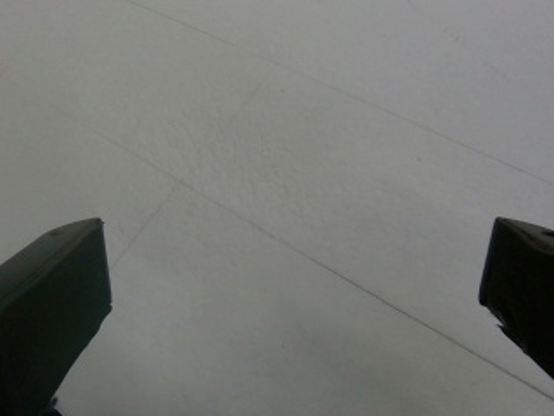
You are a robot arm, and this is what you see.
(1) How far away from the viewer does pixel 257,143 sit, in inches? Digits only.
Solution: 8.1
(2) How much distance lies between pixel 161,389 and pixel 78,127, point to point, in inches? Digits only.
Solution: 5.9
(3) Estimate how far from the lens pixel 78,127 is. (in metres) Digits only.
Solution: 0.210
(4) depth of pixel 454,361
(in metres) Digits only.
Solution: 0.161
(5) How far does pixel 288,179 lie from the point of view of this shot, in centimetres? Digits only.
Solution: 19.7
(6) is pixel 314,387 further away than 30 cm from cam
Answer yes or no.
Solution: no
